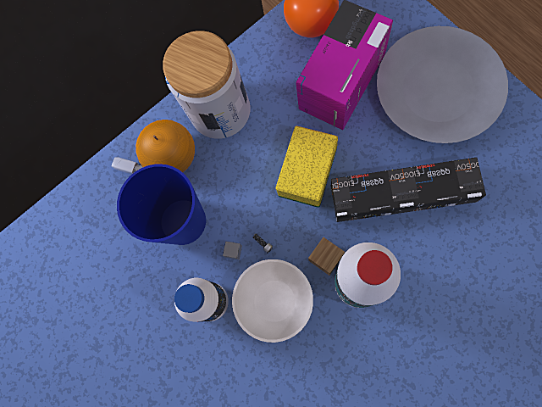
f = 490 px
How far is the box at <407, 189> from me, looking through this camera?
[a] 59 cm [b] 36 cm
[a] 59 cm
What is the Euclidean distance between the sponge at <306, 166> and the plug at <125, 165>?
[a] 25 cm [b] 14 cm
[a] 25 cm
In three-dimensional space, how far apart are the plate at <442, 84> and the box at <407, 189>?
[a] 17 cm [b] 9 cm [c] 30 cm [d] 54 cm
[a] 17 cm
How much distance separates the camera from the spot at pixel <273, 0>?
[a] 147 cm [b] 286 cm
[a] 147 cm
I'm wondering how far the spot at pixel <164, 142> is from the spot at pixel <273, 0>.
[a] 55 cm [b] 102 cm
[b] 102 cm
